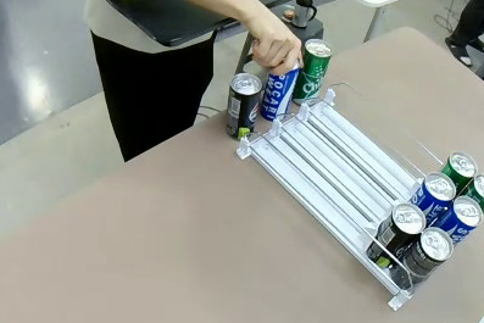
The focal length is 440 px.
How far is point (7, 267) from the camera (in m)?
0.578
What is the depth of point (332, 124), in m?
0.833
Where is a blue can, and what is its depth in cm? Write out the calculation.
Location: (434, 195)
Opposite edges: (420, 208), (450, 179)
Size in pixels = sqrt((450 - 420)^2 + (208 - 179)^2) = 42 px
True size ≈ 6.3 cm
Depth = focal length * true size / size in pixels = 440 * 6.3 / 42 = 66.0 cm
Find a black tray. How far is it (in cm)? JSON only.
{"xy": [172, 20], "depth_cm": 69.4}
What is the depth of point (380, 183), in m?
0.783
